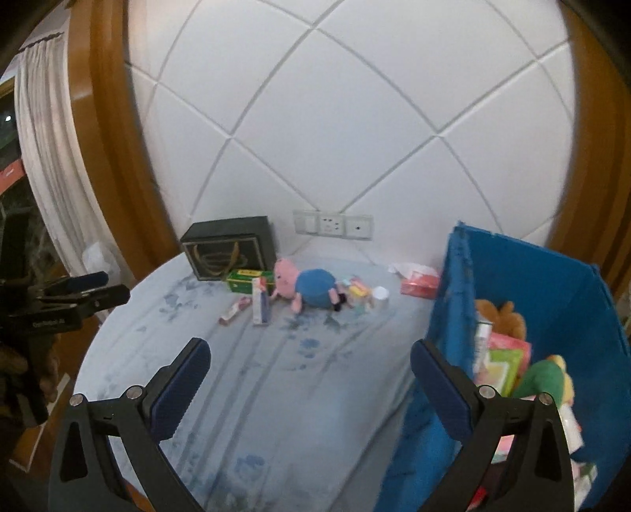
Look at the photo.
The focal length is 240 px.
**If I'm looking through this camera, how far away is the spot at x=241, y=171? In inches, please. Roughly is fine. Just the number.**
29

**Distance of the spot at x=166, y=118 relative to the spot at x=397, y=373? In inches, please. Roughly is fine. Just the number.**
43

**Which is closer to where the photo was taken from, the spot at x=510, y=187 or the spot at x=351, y=258?**
spot at x=510, y=187

**In terms of distance from the camera, by what margin does the spot at x=166, y=118 exceed the spot at x=397, y=373? In inches, please. Roughly is fine. Just the number.**
6

**Is the spot at x=258, y=108 located more distant from the camera compared to the spot at x=189, y=425? (Y/N)**
Y

